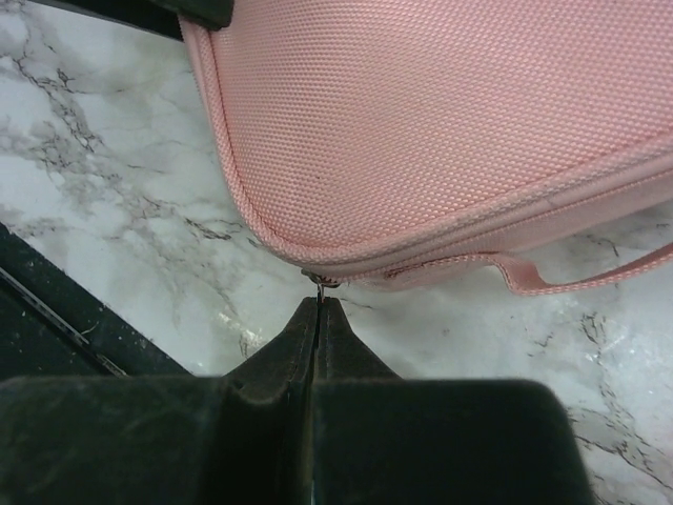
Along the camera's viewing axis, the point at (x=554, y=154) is 4 in out.
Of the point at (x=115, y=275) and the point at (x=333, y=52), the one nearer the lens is the point at (x=333, y=52).
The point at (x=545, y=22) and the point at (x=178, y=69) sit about 8 in from each other.
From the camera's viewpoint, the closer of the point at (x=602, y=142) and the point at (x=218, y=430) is the point at (x=218, y=430).
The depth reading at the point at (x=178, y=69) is 10 in.
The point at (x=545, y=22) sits 4 in from the camera.
